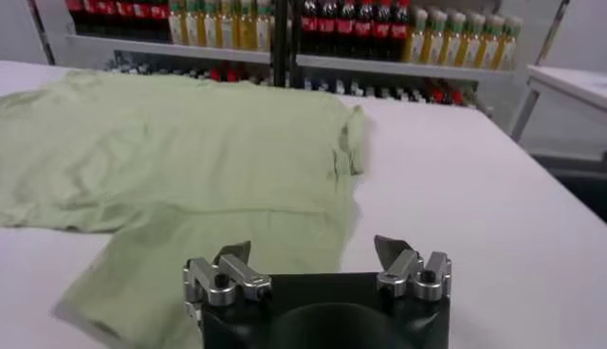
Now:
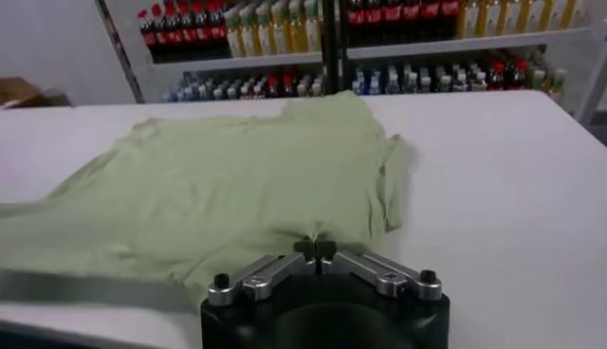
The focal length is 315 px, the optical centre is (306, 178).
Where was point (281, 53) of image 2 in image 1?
[227, 48]
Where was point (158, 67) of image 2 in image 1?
[82, 39]
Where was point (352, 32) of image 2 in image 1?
[303, 39]
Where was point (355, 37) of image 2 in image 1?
[306, 44]
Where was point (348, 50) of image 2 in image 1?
[298, 56]
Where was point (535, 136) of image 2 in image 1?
[475, 148]
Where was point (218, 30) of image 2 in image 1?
[159, 10]
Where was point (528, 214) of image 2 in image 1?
[471, 224]
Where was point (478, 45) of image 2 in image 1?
[421, 72]
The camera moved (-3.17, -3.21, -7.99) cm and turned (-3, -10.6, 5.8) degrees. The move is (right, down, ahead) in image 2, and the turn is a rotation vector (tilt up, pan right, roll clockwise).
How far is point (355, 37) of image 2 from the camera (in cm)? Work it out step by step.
In image 1: (306, 44)
Lens distortion: small
Corrected for the turn = (306, 44) rotated by (3, 10.6, -5.8) degrees = (351, 20)
Disparity in y = 20 − 37 = -17 px
Pixels from centre = 20 − 178 = -158 px
Depth = (focal length × move down − pixels from centre × move ahead) / disparity = (315 × (-3.21) − (-158) × (-7.99)) / (-17) = (-1011.15 − 1262.42) / (-17) = -2273.57 / (-17) = 133.7 cm
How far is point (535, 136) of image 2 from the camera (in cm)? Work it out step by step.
In image 1: (475, 148)
Lens distortion: small
Corrected for the turn = (475, 148) rotated by (3, 10.6, -5.8) degrees = (556, 104)
Disparity in y = 104 − 136 = -32 px
Pixels from centre = 104 − 178 = -74 px
Depth = (focal length × move down − pixels from centre × move ahead) / disparity = (315 × (-3.21) − (-74) × (-7.99)) / (-32) = (-1011.15 − 591.26) / (-32) = -1602.41 / (-32) = 50.1 cm
